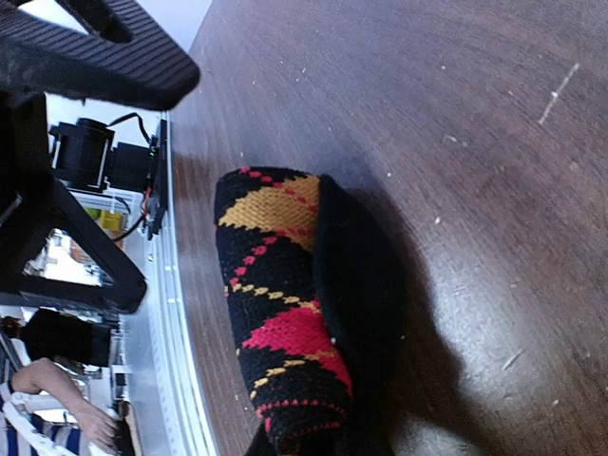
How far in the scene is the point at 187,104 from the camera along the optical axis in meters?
0.34

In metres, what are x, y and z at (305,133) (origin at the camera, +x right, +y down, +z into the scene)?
(-0.001, -0.039, 0.132)

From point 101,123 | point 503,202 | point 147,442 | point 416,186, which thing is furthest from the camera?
point 147,442

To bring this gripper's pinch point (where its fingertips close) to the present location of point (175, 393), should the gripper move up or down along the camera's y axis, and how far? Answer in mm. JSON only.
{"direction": "down", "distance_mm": 93}

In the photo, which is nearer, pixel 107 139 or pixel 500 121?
pixel 500 121

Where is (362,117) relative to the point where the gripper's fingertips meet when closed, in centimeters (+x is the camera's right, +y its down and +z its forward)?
(1.7, -9.2, 1.3)

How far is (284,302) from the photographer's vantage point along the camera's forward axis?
0.249 feet

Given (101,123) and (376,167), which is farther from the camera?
(101,123)

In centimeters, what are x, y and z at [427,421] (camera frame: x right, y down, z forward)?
(3.1, 5.2, 7.0)

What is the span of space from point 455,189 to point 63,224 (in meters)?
0.15

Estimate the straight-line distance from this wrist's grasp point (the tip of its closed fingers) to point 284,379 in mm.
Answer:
35

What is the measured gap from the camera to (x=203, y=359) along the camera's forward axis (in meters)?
0.20

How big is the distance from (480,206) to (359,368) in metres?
0.05

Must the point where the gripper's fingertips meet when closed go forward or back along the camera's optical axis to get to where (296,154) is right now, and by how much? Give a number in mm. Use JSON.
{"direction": "forward", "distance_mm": 43}

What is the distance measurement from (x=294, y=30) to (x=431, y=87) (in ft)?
0.35

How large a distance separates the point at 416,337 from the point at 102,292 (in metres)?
0.11

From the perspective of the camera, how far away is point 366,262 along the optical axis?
3.33 inches

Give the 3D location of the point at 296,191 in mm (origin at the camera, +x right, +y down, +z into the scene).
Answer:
(-3, -10, 90)

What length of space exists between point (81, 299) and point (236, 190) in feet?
0.26

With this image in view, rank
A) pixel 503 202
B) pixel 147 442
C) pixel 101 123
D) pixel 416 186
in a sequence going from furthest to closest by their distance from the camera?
pixel 147 442 → pixel 101 123 → pixel 416 186 → pixel 503 202

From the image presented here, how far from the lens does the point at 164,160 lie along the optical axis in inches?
14.73

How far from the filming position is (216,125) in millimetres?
231

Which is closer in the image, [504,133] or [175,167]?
[504,133]

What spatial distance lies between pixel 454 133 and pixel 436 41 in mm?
33

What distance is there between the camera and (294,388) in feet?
0.21

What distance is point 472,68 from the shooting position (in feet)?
0.24

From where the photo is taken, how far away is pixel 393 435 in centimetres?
7.7
